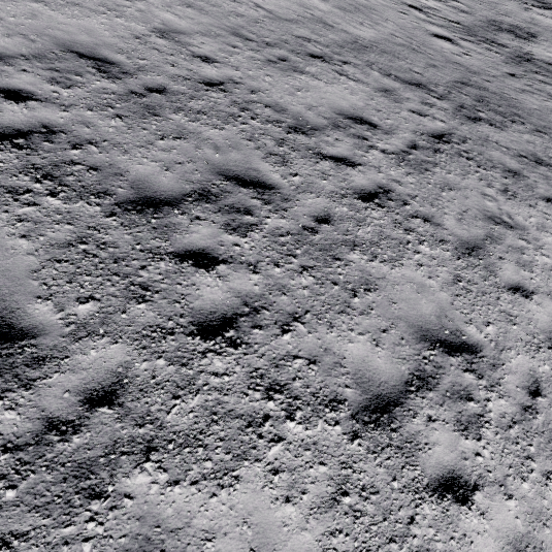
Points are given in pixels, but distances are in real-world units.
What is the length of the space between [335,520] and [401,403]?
1.59 metres

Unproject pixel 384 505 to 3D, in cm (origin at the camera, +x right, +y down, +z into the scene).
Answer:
(113, 239, 331)

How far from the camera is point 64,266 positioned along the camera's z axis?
3.80 metres

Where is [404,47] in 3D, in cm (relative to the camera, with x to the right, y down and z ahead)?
(469, -826, 1262)

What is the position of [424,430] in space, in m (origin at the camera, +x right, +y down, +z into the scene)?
(1.81, 1.90, 3.95)

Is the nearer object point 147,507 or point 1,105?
point 147,507

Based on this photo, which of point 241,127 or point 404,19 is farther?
point 404,19

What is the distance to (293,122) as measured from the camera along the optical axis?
7291 millimetres

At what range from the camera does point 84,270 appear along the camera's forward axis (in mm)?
3840

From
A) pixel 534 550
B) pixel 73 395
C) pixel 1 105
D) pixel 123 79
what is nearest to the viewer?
pixel 73 395

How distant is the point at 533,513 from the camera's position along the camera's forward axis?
379cm

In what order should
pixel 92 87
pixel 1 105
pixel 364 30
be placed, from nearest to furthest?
pixel 1 105
pixel 92 87
pixel 364 30

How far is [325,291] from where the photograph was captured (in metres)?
4.74

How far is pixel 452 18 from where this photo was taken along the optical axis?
17648 mm

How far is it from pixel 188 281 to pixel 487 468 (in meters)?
4.35

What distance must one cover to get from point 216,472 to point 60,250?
10.1ft

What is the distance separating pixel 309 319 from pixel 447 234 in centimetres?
380

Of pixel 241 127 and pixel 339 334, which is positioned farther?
pixel 241 127

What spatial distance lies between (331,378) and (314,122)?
5.87m

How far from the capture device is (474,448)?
4.03 metres

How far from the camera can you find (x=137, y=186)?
16.1 ft

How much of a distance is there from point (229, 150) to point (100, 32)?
13.5ft

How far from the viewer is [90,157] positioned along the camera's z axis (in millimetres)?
4963
